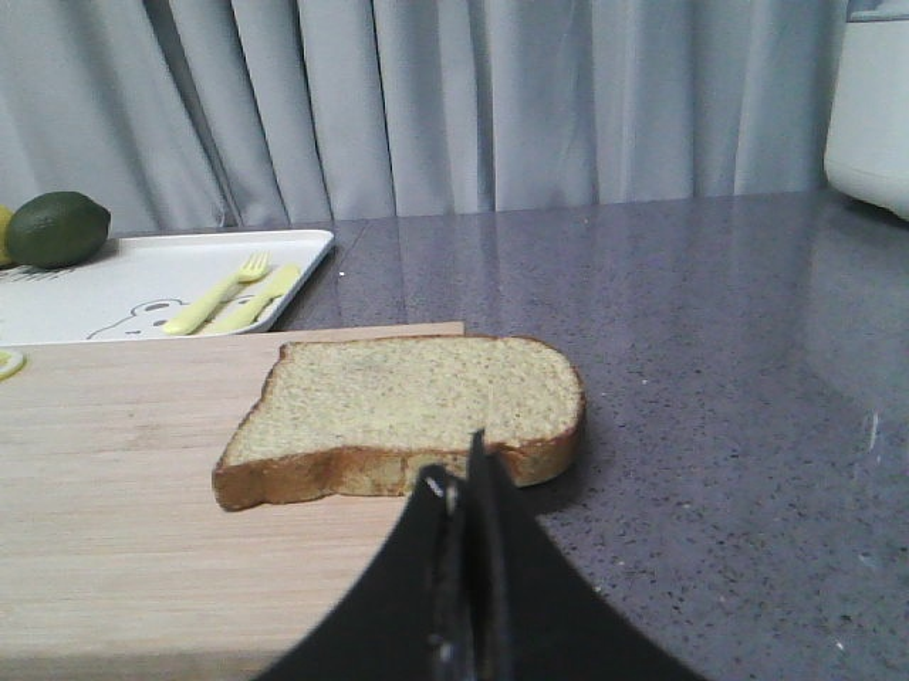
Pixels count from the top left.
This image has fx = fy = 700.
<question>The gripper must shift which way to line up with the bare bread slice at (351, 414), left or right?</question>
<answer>left</answer>
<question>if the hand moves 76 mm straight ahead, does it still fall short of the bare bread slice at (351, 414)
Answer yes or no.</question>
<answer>yes</answer>
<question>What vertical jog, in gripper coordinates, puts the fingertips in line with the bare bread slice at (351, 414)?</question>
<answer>down 64 mm</answer>
